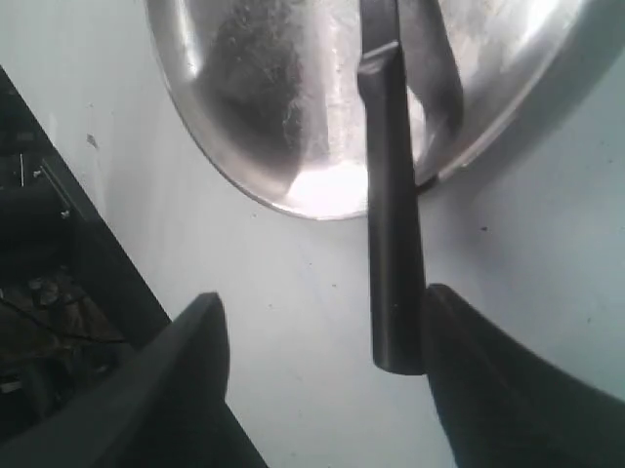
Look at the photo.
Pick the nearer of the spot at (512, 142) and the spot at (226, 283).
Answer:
The spot at (512, 142)
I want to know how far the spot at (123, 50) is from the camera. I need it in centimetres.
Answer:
Approx. 38.5 cm
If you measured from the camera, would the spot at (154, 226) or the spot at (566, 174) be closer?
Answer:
The spot at (566, 174)
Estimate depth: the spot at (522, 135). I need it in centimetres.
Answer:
Approx. 17.3 cm
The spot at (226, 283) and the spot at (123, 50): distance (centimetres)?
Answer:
Approx. 20.8 cm
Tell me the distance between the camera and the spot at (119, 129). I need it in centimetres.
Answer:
Approx. 41.0 cm
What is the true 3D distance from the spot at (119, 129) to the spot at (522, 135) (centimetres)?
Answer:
Approx. 33.8 cm
